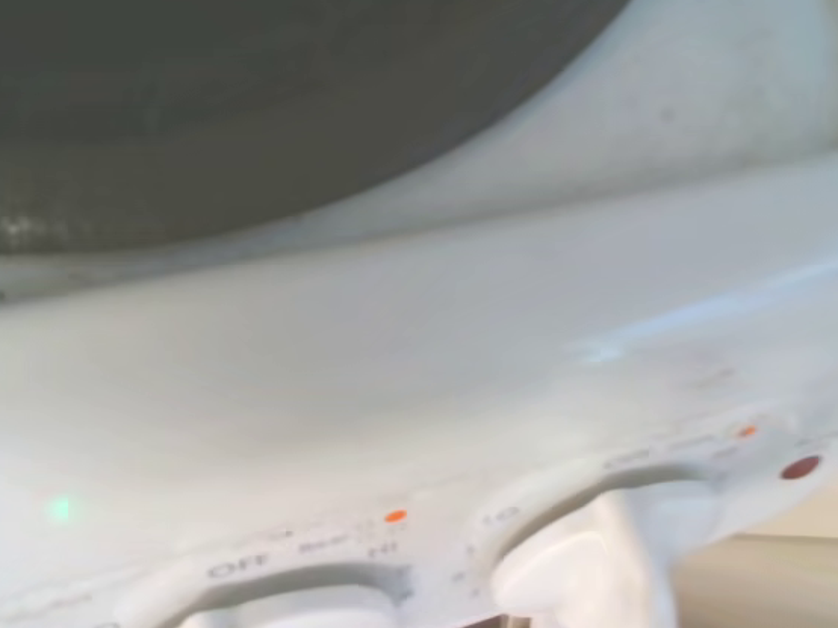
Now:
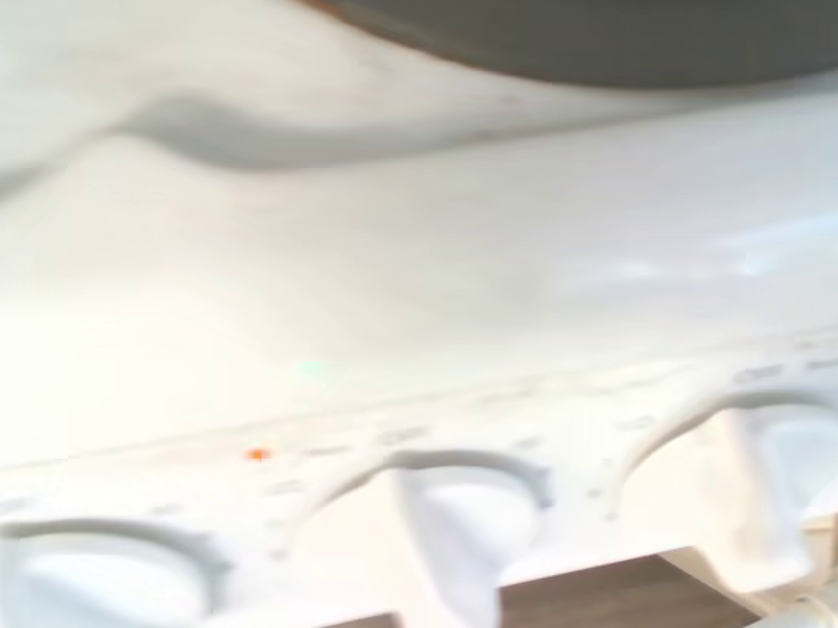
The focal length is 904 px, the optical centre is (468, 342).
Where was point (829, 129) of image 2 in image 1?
[235, 304]
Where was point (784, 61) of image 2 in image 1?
[186, 211]
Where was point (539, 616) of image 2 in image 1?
hidden
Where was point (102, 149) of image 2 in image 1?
out of view
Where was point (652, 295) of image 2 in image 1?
[28, 518]
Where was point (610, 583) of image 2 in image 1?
hidden
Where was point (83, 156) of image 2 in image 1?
out of view
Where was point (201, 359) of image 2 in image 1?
out of view
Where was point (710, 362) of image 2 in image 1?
[156, 568]
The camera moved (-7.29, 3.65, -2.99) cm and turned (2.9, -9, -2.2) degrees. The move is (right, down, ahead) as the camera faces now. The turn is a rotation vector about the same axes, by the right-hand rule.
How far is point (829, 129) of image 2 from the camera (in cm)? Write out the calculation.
Same point in image 1: (235, 304)
Lens distortion: small
Without the rotation = (235, 304) rotated by (-2.9, 9, 2.2) degrees = (383, 344)
Shift in x = 383 − 829 = -446 px
Pixels from centre = 383 − 468 = -85 px
Depth = (focal length × move right − pixels from centre × move ahead) / shift = (904 × (-7.29) − (-85) × (-2.99)) / (-446) = (-6590.16 − 254.15) / (-446) = -6844.31 / (-446) = 15.3 cm
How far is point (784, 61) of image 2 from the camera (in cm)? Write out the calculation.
Same point in image 1: (186, 211)
Lens distortion: small
Without the rotation = (186, 211) rotated by (-2.9, 9, 2.2) degrees = (341, 254)
Shift in x = 341 − 784 = -443 px
Pixels from centre = 341 − 468 = -127 px
Depth = (focal length × move right − pixels from centre × move ahead) / shift = (904 × (-7.29) − (-127) × (-2.99)) / (-443) = (-6590.16 − 379.73) / (-443) = -6969.89 / (-443) = 15.7 cm
